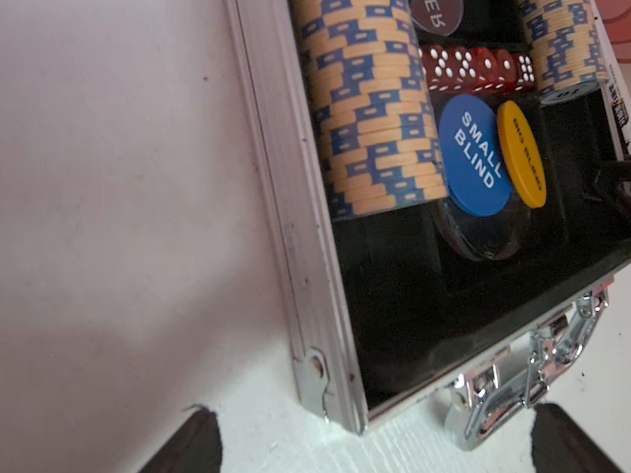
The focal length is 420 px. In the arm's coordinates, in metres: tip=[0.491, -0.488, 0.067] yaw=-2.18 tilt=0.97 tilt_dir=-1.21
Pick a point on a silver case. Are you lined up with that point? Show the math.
Silver case: at (293, 187)
Spot straight below the gripper: (325, 421)
Offset right in the image: about -0.012 m
Offset up in the image: about 0.056 m
Image right, in the arm's axes = (cos(yaw), sin(yaw)) = (cos(-2.18), sin(-2.18)) = (-0.572, -0.820)
Image up, in the arm's axes = (-sin(yaw), cos(yaw)) = (0.820, -0.572)
Move = offset right * image right + offset up * image up = -0.012 * (-0.572, -0.820) + 0.056 * (0.820, -0.572) = (0.053, -0.022) m
Target = tip + move = (0.491, -0.488) + (0.053, -0.022) = (0.544, -0.510) m
Length of the move = sqrt(0.053^2 + (-0.022)^2) = 0.057 m
Lined up (within 0.02 m)? 0.057 >= 0.02, so no
